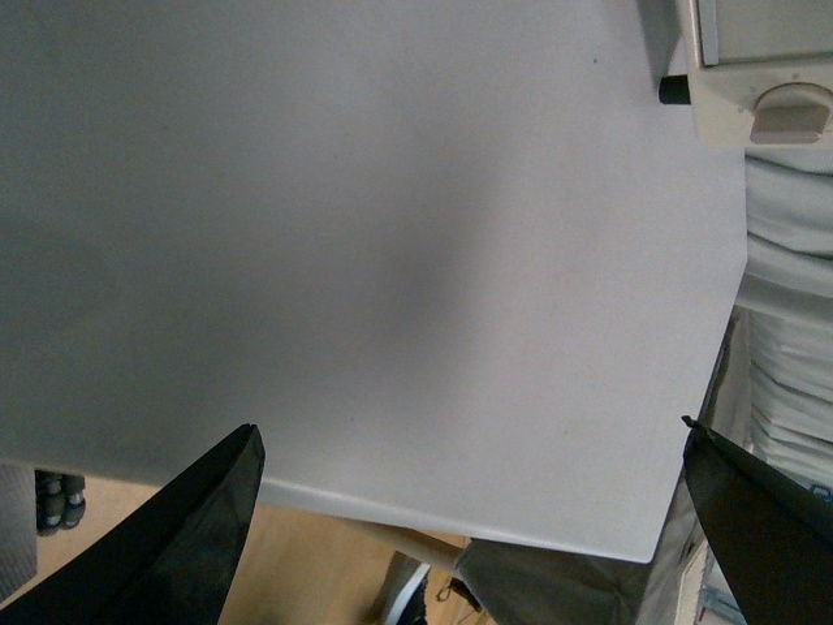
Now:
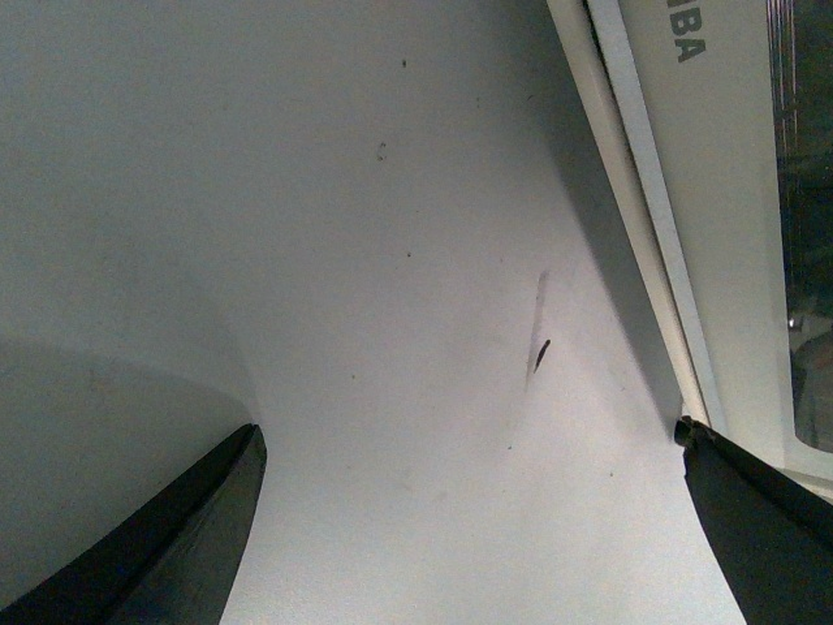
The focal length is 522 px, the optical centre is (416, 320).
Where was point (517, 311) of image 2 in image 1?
out of view
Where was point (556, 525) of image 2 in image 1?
[542, 58]
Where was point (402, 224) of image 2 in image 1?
out of view
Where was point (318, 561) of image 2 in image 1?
out of view
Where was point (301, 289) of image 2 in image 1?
out of view
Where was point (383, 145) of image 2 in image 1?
out of view
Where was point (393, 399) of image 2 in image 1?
out of view
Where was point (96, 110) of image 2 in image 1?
out of view
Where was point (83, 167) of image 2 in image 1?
out of view
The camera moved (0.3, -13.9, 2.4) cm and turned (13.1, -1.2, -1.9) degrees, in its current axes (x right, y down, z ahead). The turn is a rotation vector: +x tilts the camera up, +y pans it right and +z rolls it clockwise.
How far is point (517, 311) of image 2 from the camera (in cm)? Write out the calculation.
Same point in image 1: out of view, so can't triangulate
Depth by eye ~ 16.9 cm
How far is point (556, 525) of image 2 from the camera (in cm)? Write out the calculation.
Same point in image 1: (542, 58)
Lens distortion: small
Without the rotation = (542, 58) rotated by (-13.1, 1.2, 1.9) degrees = (549, 197)
Shift in y = 197 - 525 = -328 px
Pixels from centre = 197 - 320 = -123 px
Depth = (focal length * move down - pixels from centre * move ahead) / shift = (522 * (-13.9) - (-123) * 2.4) / (-328) = (-7255.8 - (-295.2)) / (-328) = -6960.6 / (-328) = 21.2 cm
